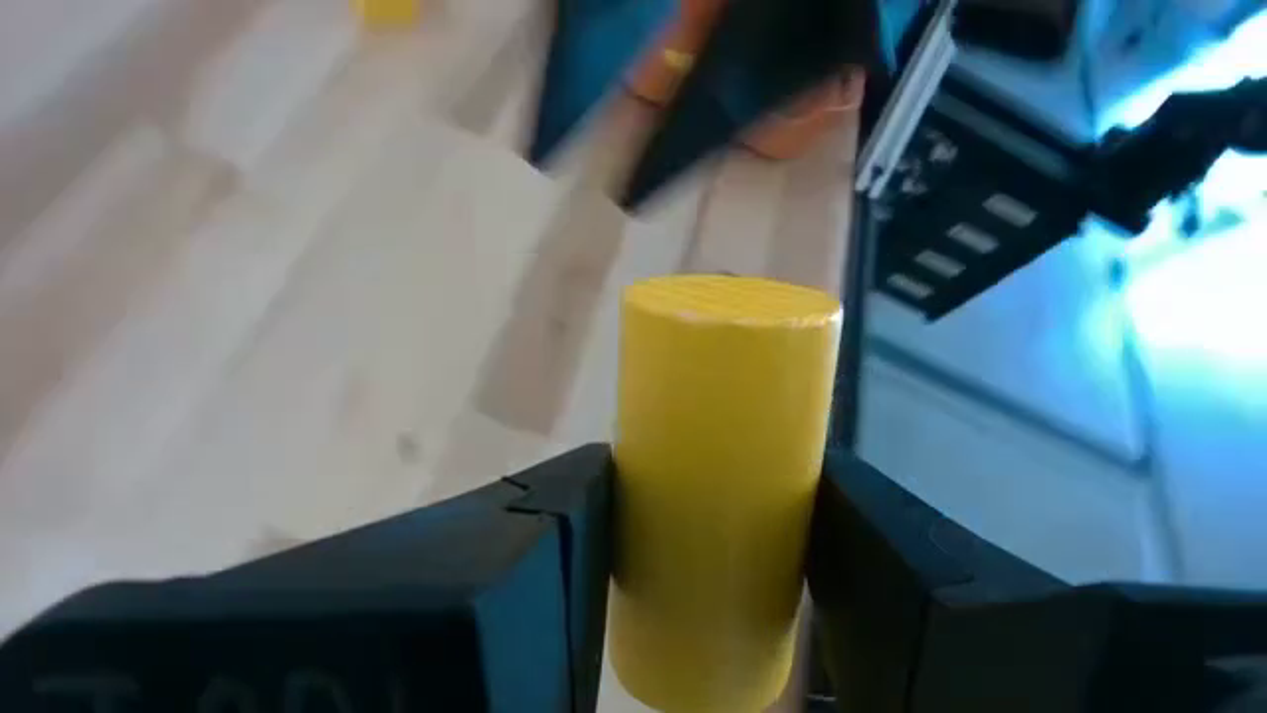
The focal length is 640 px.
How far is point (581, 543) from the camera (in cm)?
7.4
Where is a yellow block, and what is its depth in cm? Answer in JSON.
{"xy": [727, 337], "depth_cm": 7.8}
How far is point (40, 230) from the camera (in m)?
0.25
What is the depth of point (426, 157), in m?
0.34
